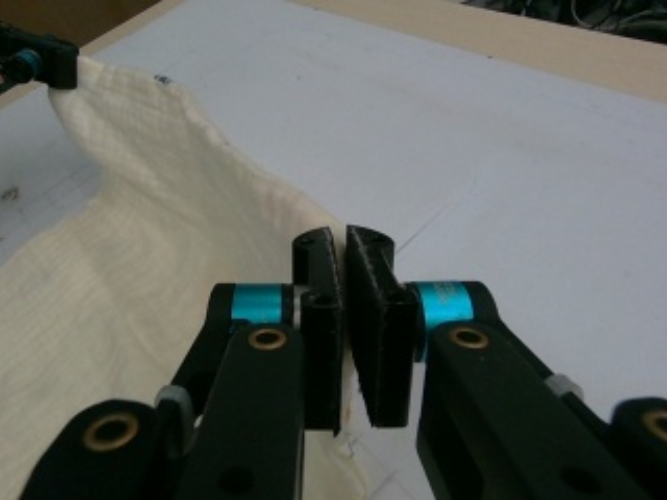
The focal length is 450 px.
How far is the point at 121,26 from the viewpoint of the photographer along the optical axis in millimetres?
544

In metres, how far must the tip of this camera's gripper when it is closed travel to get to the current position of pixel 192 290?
0.163

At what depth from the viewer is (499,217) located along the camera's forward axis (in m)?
0.252

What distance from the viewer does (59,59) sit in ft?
0.816

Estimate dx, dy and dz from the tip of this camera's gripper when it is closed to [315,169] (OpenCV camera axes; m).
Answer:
(-0.011, -0.060, 0.191)

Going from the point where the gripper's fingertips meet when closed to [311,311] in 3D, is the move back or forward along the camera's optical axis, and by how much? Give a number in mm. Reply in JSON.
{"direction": "back", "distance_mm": 37}

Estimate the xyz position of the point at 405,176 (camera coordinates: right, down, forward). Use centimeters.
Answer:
(4.3, -4.6, 28.5)

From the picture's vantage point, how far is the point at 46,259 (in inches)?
11.71

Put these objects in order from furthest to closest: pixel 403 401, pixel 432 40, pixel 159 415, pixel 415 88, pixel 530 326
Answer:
pixel 432 40 → pixel 415 88 → pixel 530 326 → pixel 403 401 → pixel 159 415

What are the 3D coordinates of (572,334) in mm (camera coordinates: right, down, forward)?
(102, 37, 205)

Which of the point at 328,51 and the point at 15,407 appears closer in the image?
the point at 15,407

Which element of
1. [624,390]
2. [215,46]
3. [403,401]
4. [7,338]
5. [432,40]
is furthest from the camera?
[215,46]

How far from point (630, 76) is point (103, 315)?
1.200 ft

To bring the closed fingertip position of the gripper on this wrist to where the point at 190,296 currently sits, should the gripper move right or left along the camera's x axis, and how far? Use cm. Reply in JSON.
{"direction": "left", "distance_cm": 8.0}

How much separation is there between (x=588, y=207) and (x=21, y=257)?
35.9 cm

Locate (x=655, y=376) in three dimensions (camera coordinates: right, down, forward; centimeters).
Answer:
(12.6, 5.0, 19.0)

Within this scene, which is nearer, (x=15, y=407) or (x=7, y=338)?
(x=15, y=407)

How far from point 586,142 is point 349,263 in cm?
23.2

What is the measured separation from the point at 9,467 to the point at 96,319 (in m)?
0.084

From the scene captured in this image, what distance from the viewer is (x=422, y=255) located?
9.66 inches

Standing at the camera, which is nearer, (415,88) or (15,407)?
(15,407)

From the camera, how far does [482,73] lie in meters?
0.335

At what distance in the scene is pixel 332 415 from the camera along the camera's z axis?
0.080m

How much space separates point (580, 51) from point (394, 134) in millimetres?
153

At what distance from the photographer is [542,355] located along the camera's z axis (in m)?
0.202

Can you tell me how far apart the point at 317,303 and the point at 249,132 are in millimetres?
291

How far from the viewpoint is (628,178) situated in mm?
253
